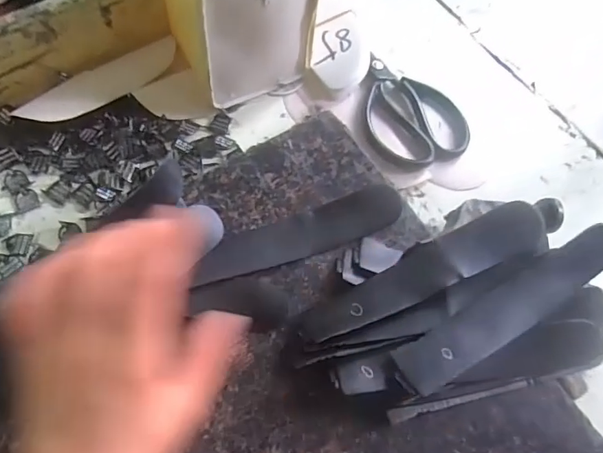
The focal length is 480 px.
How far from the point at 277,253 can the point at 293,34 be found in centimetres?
20.0

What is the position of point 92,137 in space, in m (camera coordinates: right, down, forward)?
(-0.189, -0.080, 0.418)

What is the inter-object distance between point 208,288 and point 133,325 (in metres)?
0.12

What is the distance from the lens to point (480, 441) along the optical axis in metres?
0.34

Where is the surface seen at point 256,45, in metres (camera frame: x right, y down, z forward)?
(-0.040, -0.152, 0.402)

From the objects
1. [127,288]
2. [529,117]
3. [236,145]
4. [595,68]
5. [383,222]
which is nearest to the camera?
[127,288]

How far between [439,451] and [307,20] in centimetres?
35.9

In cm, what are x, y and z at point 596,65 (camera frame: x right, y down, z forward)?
(32.3, -17.6, 55.2)

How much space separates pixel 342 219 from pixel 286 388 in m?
0.14

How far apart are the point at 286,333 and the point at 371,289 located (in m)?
0.07

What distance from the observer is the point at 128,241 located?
24.5cm

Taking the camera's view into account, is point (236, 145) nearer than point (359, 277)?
No

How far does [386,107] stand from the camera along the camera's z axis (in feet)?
1.54

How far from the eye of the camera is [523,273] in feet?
1.16

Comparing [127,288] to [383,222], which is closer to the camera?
[127,288]

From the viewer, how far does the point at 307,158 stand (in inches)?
16.33

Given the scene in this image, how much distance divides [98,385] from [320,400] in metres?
0.16

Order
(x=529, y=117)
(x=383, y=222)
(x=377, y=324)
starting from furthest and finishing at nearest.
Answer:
(x=529, y=117) → (x=383, y=222) → (x=377, y=324)

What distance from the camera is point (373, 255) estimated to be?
0.38m

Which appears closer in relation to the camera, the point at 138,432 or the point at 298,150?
the point at 138,432

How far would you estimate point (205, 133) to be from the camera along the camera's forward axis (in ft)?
1.44

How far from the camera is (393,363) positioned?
0.32 m

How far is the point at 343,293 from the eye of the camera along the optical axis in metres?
0.36
